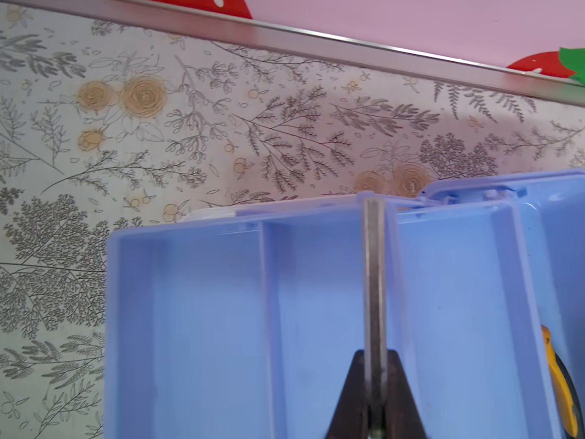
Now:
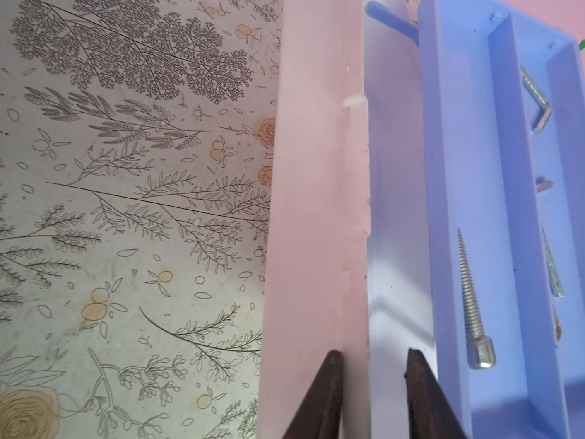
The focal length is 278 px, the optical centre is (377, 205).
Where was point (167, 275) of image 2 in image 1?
out of view
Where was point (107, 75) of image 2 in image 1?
[50, 316]
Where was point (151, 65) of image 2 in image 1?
[86, 290]
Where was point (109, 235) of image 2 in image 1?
out of view
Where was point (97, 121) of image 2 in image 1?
[48, 368]
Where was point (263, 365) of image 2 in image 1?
out of view
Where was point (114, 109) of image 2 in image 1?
[59, 350]
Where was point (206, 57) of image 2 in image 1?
hidden
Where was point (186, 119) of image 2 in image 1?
hidden
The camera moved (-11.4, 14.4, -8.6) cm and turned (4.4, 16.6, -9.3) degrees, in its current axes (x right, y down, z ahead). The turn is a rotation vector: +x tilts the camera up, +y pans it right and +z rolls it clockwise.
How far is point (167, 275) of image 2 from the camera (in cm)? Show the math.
Match in image 1: out of view, so can't triangulate
Depth ≈ 20.9 cm
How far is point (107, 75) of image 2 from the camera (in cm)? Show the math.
Match in image 1: (50, 316)
Lens distortion: small, but non-square pixels can throw off triangulation
Depth ≈ 21.6 cm
